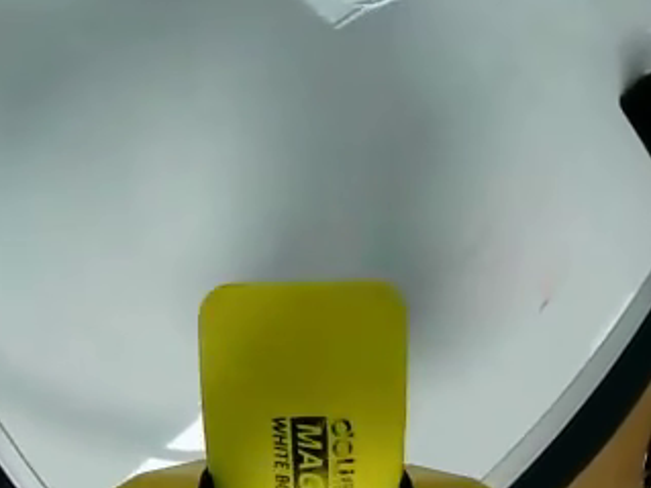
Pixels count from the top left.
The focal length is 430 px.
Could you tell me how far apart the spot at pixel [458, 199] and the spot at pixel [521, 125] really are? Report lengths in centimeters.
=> 6.9 cm
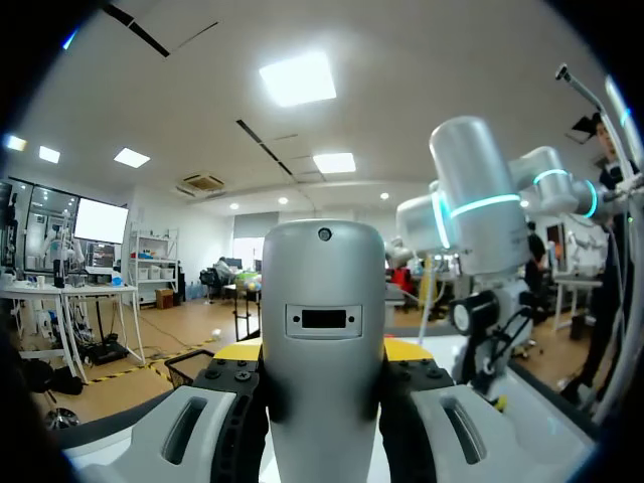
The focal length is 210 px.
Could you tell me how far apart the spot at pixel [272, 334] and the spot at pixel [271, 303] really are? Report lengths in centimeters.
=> 1.2 cm
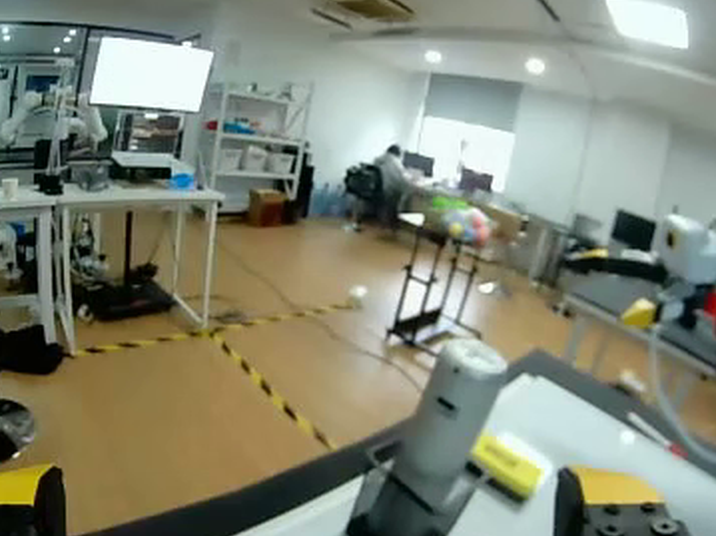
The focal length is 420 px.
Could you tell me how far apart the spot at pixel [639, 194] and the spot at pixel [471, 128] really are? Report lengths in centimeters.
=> 236.0 cm
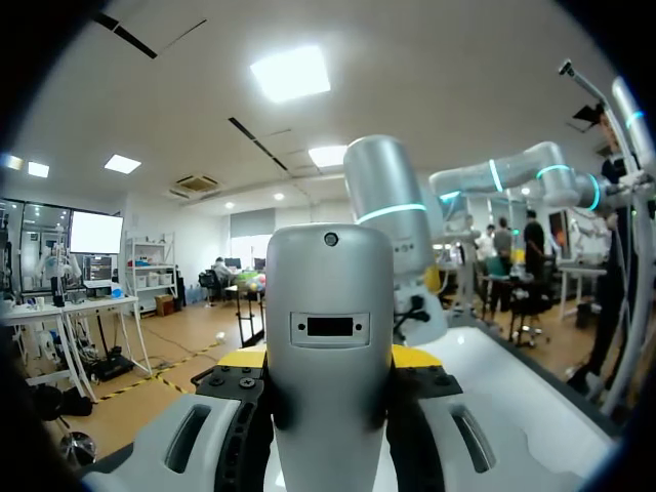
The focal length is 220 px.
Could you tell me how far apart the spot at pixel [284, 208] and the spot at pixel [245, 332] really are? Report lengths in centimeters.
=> 355.3 cm
